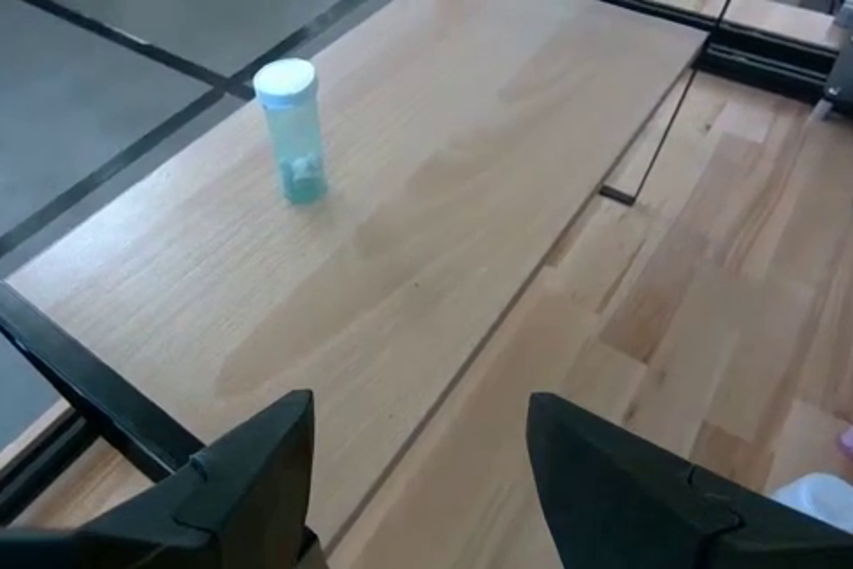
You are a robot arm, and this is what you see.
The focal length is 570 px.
the white cap at x=283, y=81 depth estimate (cm): 23.8
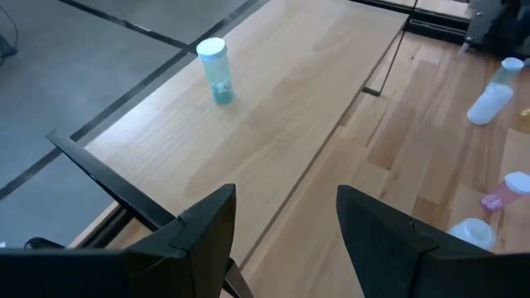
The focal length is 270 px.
the white cap at x=212, y=45 depth estimate (cm): 24.1
